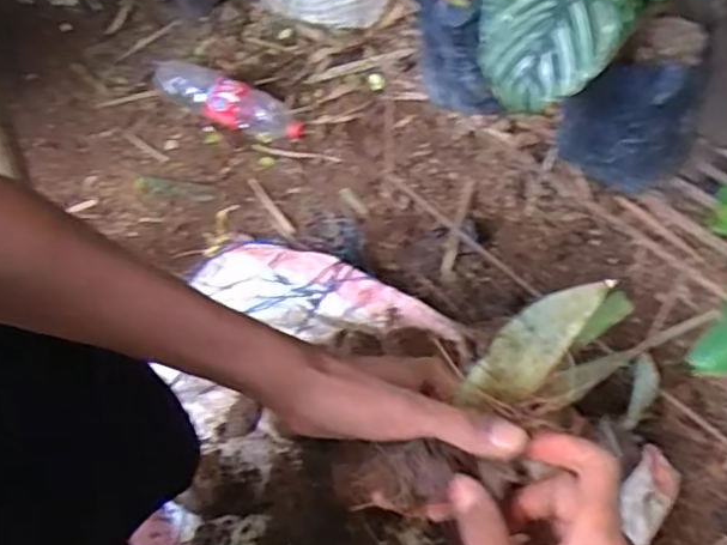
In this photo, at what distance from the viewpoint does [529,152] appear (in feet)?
4.348

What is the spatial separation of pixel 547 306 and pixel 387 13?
1398 mm

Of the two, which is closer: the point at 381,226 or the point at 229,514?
the point at 229,514

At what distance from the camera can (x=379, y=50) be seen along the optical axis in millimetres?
1543

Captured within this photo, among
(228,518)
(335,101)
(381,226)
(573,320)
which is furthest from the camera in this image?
(335,101)

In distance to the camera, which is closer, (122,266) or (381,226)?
(122,266)

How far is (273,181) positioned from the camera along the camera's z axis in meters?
1.247

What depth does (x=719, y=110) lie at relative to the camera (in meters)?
1.158

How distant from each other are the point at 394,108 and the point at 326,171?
248mm

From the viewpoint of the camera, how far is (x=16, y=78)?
4.338ft

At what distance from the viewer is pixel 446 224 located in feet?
3.792

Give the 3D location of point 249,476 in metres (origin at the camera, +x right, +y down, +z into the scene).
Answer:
(-0.141, 0.253, 0.853)

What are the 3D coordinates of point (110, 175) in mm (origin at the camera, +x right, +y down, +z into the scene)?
(-457, -175, 1238)

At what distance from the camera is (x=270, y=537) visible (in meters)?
0.802

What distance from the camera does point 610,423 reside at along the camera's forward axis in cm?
84.4

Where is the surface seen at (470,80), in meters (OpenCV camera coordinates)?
(0.137, -0.247, 0.872)

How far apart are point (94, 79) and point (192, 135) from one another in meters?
0.286

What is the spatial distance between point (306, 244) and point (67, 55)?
715 mm

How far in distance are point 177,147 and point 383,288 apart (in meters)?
0.526

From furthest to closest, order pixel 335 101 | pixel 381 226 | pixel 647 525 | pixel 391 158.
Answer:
pixel 335 101, pixel 391 158, pixel 381 226, pixel 647 525

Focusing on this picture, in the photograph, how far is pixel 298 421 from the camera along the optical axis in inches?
15.19

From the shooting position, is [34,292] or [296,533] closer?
[34,292]

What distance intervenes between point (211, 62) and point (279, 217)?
518mm
